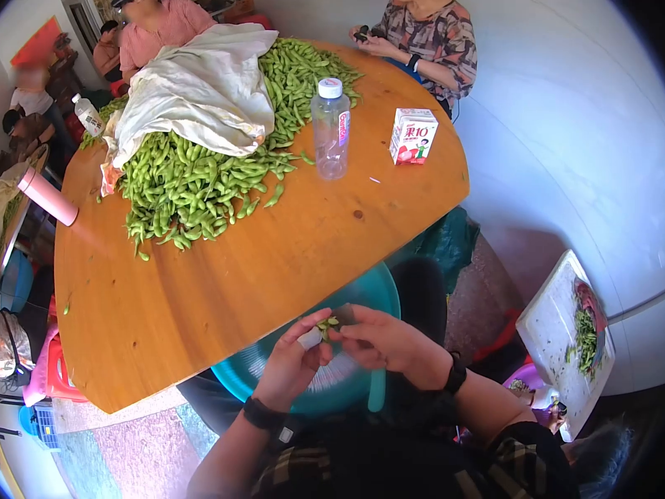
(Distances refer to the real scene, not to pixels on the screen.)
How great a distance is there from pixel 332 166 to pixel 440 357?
1.190 feet

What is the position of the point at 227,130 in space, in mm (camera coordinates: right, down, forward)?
(-185, -214, 394)

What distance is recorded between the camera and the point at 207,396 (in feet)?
1.359

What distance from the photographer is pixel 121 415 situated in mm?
763

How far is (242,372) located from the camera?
0.481 m

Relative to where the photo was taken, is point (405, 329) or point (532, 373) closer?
point (405, 329)

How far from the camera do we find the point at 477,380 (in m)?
0.273

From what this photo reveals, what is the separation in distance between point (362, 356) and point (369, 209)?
0.234 meters

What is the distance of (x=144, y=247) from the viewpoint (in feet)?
1.272

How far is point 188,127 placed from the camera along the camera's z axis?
364 mm

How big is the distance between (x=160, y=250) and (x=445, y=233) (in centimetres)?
113.7

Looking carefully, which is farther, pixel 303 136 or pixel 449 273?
pixel 449 273

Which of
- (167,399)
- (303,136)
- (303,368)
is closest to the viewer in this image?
(303,368)

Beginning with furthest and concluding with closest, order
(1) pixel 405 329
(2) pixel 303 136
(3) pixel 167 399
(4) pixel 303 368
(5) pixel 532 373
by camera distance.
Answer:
(3) pixel 167 399 > (5) pixel 532 373 > (2) pixel 303 136 > (4) pixel 303 368 > (1) pixel 405 329

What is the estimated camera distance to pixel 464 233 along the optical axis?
1191mm

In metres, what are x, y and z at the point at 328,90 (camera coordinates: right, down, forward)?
(-0.002, -0.209, 0.290)

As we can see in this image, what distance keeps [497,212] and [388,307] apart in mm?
1131

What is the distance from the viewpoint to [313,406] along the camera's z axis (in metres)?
0.431

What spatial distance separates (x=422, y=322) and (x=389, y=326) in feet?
0.680

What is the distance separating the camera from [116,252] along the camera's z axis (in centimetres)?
38.4

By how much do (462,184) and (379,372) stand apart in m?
0.373

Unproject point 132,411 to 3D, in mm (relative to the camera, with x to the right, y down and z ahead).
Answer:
(-997, 841, 795)
